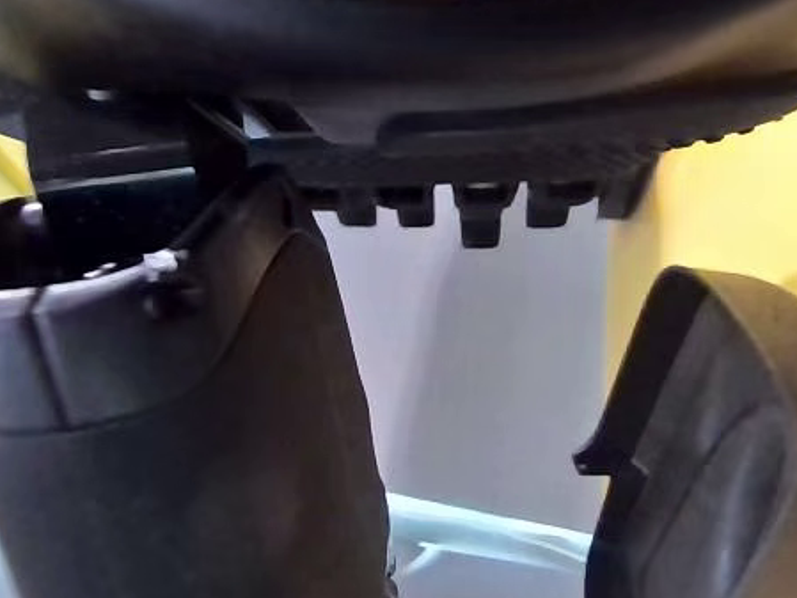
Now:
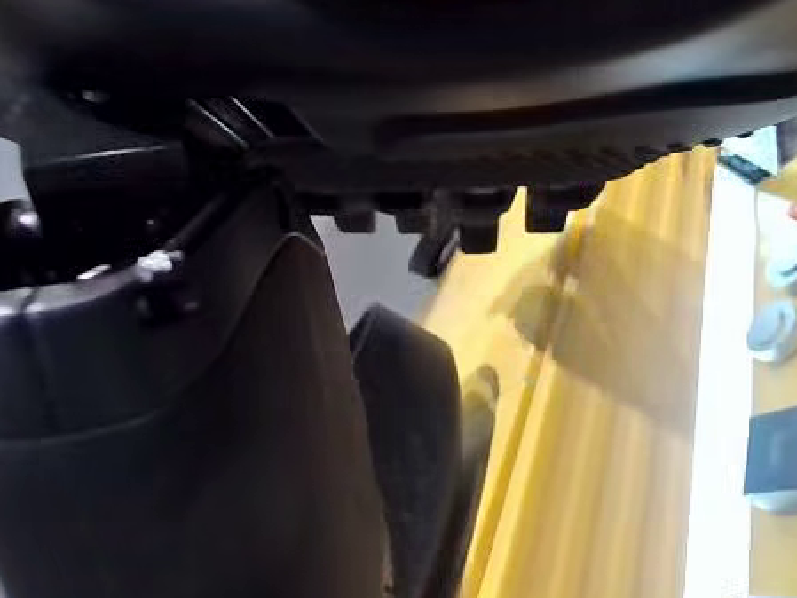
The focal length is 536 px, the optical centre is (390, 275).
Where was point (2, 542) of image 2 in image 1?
on the gripper
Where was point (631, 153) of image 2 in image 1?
on the gripper
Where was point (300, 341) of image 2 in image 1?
on the gripper
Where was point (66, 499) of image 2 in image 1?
on the gripper
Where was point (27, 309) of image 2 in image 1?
on the gripper
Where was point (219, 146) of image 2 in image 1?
on the gripper
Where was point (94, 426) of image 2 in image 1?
on the gripper
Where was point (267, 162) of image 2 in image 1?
on the gripper
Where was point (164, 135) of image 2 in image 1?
on the gripper
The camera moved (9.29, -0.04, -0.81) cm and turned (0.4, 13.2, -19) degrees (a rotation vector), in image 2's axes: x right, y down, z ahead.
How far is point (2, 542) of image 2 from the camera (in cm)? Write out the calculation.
Match in image 1: it moves with the camera, so can't triangulate
Depth: about 4.8 cm
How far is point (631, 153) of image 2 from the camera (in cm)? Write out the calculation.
Match in image 1: it moves with the camera, so can't triangulate
Depth: about 6.9 cm
